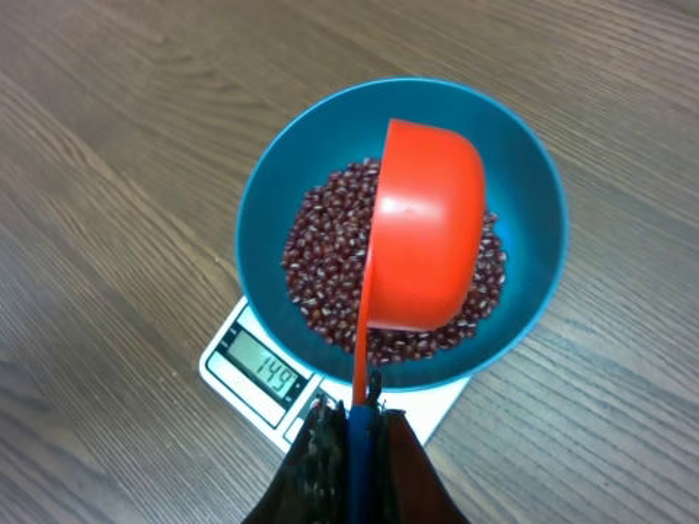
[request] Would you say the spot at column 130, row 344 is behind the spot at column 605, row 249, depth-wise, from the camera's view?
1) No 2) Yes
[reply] 2) Yes
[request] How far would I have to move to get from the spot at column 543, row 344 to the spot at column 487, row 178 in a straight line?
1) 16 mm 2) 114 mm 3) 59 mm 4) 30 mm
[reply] 2) 114 mm
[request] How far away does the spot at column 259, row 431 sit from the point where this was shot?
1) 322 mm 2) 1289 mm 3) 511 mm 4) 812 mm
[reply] 1) 322 mm
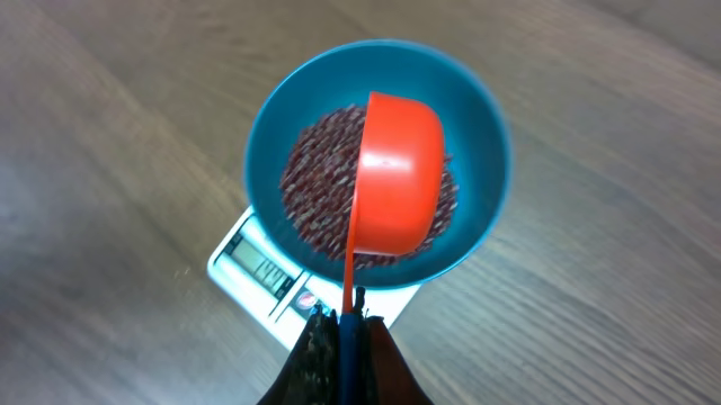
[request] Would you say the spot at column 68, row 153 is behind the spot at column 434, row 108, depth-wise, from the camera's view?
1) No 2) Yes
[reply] 2) Yes
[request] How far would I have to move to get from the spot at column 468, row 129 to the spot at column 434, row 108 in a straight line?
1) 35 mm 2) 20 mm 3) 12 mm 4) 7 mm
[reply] 1) 35 mm
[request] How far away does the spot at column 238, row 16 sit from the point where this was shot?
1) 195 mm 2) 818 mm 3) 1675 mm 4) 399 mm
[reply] 4) 399 mm
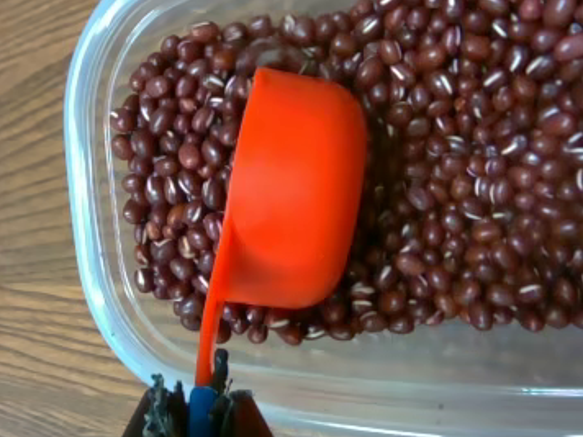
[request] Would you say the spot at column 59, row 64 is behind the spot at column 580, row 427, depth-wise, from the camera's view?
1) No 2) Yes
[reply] 2) Yes
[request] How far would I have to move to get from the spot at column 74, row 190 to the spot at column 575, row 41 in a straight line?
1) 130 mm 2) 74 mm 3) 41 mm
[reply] 1) 130 mm
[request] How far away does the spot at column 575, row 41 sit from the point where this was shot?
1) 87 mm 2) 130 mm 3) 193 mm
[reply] 2) 130 mm
